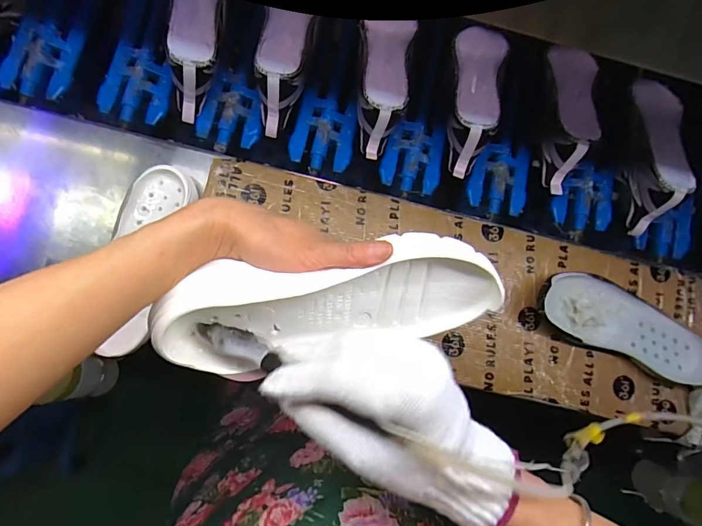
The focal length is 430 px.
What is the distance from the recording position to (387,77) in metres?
0.556

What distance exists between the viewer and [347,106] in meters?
0.626

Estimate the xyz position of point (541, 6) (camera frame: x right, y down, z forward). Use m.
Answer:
(0.266, -0.360, 0.597)

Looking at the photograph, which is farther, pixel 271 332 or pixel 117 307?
pixel 271 332

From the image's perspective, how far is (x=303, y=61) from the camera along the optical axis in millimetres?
546

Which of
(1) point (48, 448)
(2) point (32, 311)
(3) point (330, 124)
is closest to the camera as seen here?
(2) point (32, 311)

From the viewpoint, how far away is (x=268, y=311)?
310 millimetres

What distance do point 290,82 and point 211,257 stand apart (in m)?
0.336

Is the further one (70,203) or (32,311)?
(70,203)

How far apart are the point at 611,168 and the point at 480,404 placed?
416 mm

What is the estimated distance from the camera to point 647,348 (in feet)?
1.901

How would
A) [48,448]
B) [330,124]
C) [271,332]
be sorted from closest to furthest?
[271,332]
[330,124]
[48,448]

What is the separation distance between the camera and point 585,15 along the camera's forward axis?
570mm

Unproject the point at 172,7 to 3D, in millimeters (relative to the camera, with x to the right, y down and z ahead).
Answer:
(-223, -319, 534)

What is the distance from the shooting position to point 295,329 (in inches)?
12.85

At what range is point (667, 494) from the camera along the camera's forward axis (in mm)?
645

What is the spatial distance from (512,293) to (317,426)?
0.431 m

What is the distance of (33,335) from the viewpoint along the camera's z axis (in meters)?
0.215

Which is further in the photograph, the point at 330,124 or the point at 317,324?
the point at 330,124

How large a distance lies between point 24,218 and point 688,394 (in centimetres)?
90.9

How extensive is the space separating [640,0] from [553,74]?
0.387 feet

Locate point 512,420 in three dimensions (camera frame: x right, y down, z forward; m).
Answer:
(0.252, 0.247, 0.666)

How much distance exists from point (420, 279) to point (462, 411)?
4.57 inches
